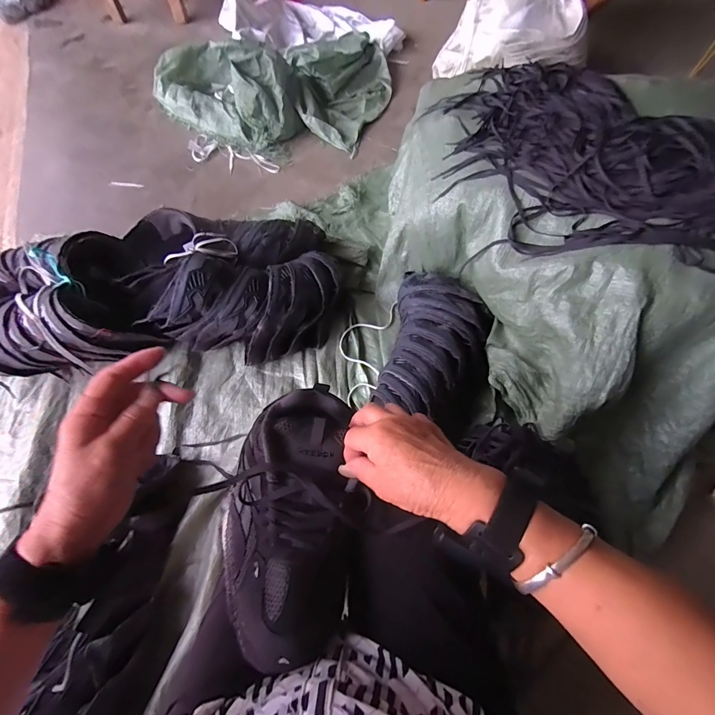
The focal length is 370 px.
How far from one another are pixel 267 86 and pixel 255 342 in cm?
86.7

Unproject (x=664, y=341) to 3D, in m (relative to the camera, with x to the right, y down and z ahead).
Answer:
(0.496, -0.026, 0.598)

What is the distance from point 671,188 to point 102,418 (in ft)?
2.701

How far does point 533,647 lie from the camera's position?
636 millimetres

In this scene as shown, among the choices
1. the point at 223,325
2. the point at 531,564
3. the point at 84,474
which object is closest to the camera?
the point at 531,564

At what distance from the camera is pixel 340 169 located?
1185 millimetres

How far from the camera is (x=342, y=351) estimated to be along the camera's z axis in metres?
0.879

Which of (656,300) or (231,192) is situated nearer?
(656,300)

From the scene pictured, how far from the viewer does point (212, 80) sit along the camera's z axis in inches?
54.39

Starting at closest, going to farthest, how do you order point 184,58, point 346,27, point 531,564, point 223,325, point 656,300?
point 531,564 < point 656,300 < point 223,325 < point 184,58 < point 346,27

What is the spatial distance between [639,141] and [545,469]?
54.3 cm

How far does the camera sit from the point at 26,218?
1.145 m

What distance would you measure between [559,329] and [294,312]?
508mm

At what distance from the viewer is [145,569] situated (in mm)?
661

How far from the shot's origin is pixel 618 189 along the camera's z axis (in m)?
0.607

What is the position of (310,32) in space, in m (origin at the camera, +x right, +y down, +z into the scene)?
(-0.194, -1.334, 1.520)

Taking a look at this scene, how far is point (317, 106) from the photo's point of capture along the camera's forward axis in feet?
3.978

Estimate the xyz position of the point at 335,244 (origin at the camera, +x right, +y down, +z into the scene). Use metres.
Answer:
(-0.058, -0.299, 0.980)

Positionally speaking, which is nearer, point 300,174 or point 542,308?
point 542,308

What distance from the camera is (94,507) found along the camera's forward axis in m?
0.261

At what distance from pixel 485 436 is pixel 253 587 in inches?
19.16

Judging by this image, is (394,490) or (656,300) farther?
(656,300)

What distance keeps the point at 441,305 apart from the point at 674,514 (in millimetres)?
591
